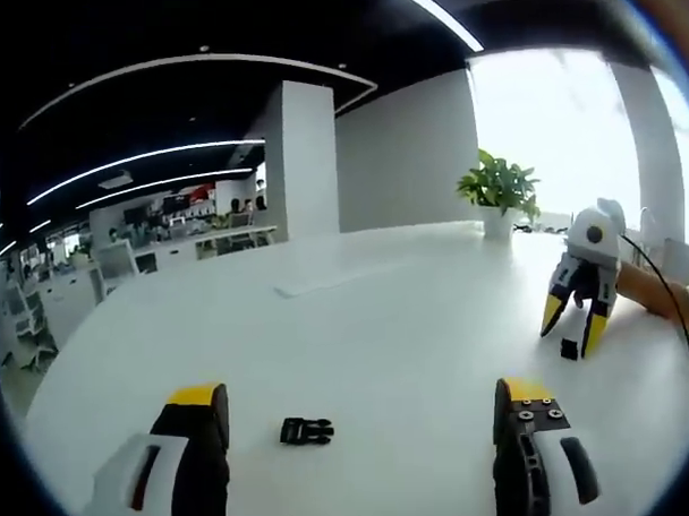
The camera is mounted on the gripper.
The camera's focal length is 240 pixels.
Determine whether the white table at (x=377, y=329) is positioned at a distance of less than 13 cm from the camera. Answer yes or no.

no

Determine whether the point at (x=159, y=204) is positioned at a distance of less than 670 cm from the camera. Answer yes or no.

yes

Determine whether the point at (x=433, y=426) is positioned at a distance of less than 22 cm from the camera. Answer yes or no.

yes

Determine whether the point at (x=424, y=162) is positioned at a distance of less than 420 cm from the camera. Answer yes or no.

yes

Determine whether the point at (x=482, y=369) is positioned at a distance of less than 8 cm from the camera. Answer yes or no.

no

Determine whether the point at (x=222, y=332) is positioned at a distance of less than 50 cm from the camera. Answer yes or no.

yes

